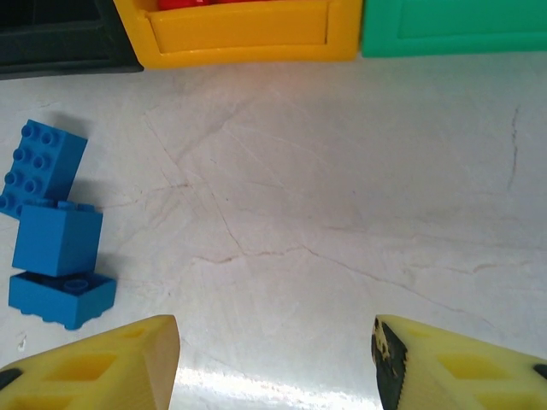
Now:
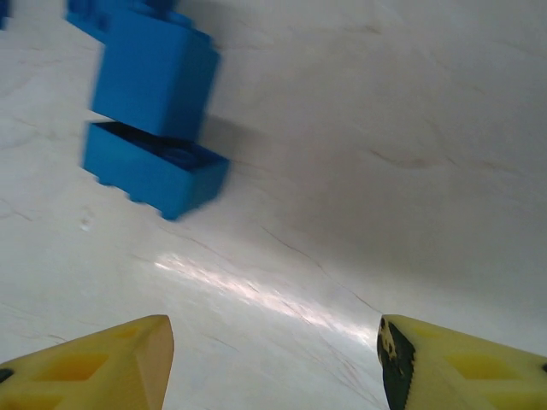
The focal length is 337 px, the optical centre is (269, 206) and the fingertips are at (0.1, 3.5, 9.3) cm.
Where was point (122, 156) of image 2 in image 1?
[34, 293]
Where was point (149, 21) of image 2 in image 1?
[46, 210]
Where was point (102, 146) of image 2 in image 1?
[20, 289]
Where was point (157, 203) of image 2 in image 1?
[62, 320]
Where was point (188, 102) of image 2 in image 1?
[79, 250]
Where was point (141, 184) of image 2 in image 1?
[49, 310]
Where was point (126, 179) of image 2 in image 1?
[39, 308]
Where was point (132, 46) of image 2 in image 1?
[35, 225]
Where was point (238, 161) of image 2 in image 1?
[121, 278]
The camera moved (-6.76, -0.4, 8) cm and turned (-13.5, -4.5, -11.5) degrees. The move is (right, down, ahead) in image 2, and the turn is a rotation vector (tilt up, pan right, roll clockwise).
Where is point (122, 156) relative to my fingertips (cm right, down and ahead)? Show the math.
Match in image 1: (34, 293)
Lens distortion: too large to triangulate
Depth by eye ≈ 12.5 cm
Right of the camera = (x − centre x) × depth ÷ focal length = (122 − 269) × 12.5 ÷ 337 = -5.5 cm
Down from the camera = (y − centre y) × depth ÷ focal length = (156 − 206) × 12.5 ÷ 337 = -1.9 cm
Offset = (right, down, depth) − fingertips = (-5.5, -1.9, 12.5) − (0.1, 3.5, 9.3) = (-5.6, -5.4, 3.2) cm
Is that point where the fingertips would close? no
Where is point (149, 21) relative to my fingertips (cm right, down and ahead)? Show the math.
Match in image 1: (46, 210)
Lens distortion: small
Without the rotation = (46, 210) rotated by (13.5, 4.5, 11.5) degrees = (86, 89)
Shift in y = 89 − 21 = 68 px
Pixels from centre = 89 − 206 = -117 px
Depth = (focal length × move down − pixels from centre × move ahead) ÷ shift = (337 × (-0.4) − (-117) × 8) ÷ 68 = (-134.8 − (-936)) ÷ 68 = 801.2 ÷ 68 = 11.8 cm
Right of the camera = (x − centre x) × depth ÷ focal length = (149 − 269) × 11.8 ÷ 337 = -4.2 cm
Down from the camera = (y − centre y) × depth ÷ focal length = (21 − 206) × 11.8 ÷ 337 = -6.5 cm
Offset = (right, down, depth) − fingertips = (-4.2, -6.5, 11.8) − (0.1, 3.5, 9.3) = (-4.3, -10.0, 2.5) cm
Is that point where the fingertips would close? no
